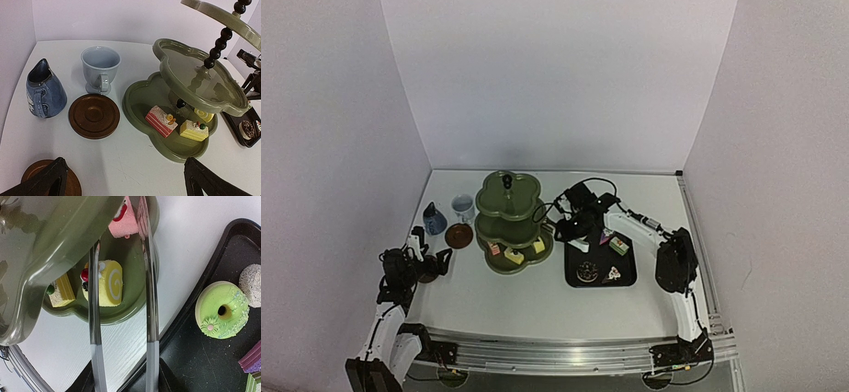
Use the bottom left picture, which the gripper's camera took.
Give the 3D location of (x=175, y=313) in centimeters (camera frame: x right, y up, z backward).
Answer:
(6.2, -2.6, -17.7)

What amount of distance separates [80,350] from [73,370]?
0.06 metres

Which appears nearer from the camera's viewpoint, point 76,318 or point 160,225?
point 160,225

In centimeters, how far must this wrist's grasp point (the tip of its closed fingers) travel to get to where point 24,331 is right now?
7.9

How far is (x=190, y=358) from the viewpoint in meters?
0.17

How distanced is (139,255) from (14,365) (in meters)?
0.52

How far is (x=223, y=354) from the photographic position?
0.502 feet

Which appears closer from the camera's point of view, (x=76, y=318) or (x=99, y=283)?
(x=99, y=283)

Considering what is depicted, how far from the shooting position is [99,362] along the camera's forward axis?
2.83 inches

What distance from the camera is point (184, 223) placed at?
0.17 metres

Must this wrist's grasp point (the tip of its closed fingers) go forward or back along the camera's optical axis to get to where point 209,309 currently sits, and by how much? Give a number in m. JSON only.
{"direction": "forward", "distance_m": 0.040}

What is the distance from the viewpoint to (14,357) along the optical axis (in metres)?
0.32

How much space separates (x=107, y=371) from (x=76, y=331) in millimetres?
89

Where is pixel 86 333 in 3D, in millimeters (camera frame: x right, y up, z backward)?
(-69, -66, -223)

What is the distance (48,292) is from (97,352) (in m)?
0.16

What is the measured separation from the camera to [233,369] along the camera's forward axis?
5.76 inches

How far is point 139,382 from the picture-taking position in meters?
0.19

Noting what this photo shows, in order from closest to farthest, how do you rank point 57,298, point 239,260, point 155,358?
point 155,358 → point 239,260 → point 57,298

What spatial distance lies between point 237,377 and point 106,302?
229mm

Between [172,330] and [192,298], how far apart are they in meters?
0.04

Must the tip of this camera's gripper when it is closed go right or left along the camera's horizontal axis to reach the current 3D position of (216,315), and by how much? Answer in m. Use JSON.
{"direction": "right", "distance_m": 0.099}

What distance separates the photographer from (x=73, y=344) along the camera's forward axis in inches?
9.27

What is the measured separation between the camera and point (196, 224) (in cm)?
16.1

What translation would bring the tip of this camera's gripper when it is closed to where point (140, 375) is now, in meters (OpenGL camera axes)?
(0.020, -0.071, -0.095)

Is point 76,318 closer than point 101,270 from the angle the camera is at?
No

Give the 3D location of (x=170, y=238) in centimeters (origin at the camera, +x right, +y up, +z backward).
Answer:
(5.8, 7.6, -17.4)

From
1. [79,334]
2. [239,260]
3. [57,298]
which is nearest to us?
[239,260]
